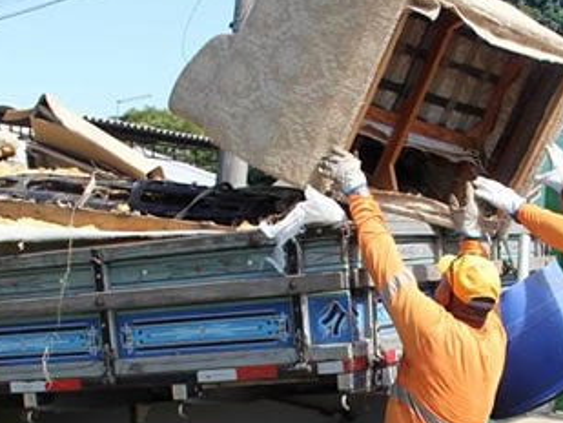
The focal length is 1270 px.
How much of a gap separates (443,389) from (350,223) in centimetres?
65

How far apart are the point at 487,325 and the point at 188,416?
4.43ft

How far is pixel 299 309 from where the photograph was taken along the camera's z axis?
417 cm

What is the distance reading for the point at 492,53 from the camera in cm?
517

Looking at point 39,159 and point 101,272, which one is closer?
point 101,272

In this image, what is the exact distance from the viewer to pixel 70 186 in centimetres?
563

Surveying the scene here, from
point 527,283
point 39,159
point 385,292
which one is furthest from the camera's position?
point 39,159

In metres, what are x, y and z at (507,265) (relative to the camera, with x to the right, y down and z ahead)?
(0.94, 0.22, 5.32)

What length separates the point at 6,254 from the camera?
4679 mm

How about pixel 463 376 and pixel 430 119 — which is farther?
pixel 430 119

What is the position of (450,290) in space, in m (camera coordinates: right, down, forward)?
(0.58, 0.27, 4.36)

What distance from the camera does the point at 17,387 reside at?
4.62 m

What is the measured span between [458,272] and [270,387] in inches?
31.9

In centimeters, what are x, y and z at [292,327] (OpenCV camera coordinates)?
(4, 38, 418)

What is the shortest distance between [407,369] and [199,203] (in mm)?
1200

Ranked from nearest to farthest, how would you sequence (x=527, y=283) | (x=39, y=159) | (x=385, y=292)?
(x=385, y=292)
(x=527, y=283)
(x=39, y=159)

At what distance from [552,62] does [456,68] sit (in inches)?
16.0

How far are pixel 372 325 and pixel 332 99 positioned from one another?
0.80 m

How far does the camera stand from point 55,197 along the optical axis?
5.26 meters

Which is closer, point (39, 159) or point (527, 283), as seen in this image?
point (527, 283)

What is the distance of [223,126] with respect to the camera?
15.3ft

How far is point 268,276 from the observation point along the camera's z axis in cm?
421

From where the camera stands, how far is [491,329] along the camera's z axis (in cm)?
442
